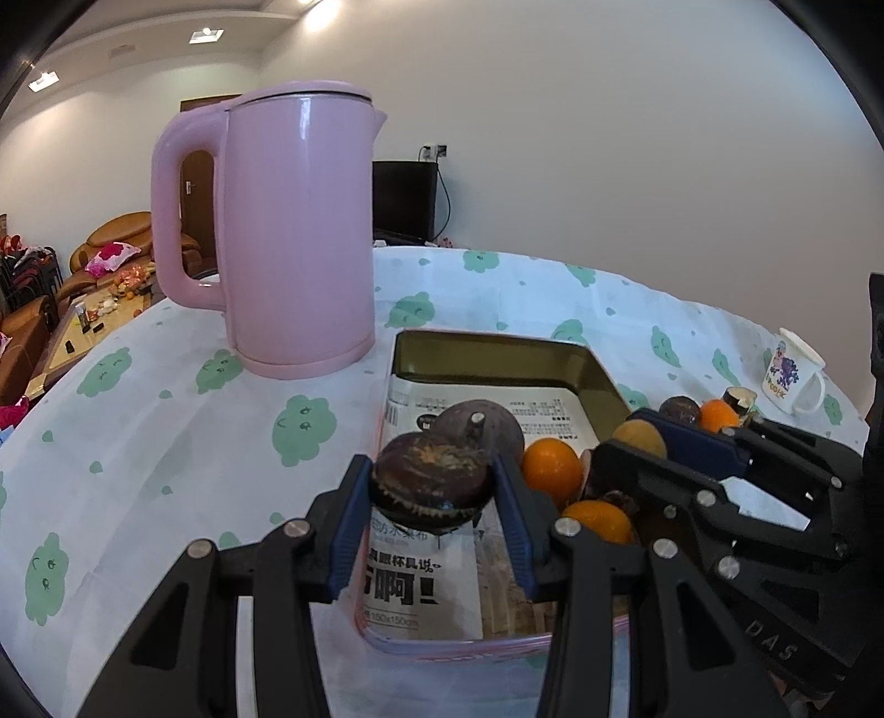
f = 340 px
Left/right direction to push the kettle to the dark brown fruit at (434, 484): right.
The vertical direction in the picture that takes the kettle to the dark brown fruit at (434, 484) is down.
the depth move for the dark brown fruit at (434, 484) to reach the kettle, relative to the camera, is farther
